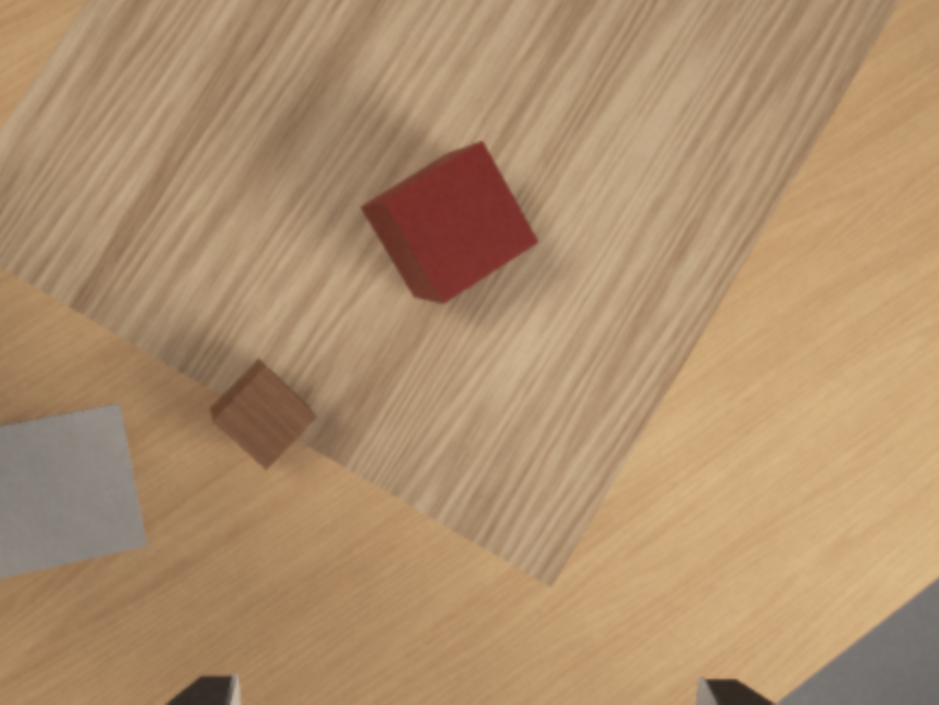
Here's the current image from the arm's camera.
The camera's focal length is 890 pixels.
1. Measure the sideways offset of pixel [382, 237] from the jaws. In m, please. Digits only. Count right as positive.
-0.017
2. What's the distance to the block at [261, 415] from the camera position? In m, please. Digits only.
0.409
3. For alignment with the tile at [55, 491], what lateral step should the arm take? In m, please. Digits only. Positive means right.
-0.171
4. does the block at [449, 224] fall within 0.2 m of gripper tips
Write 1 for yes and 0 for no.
0
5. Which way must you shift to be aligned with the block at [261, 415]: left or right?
left
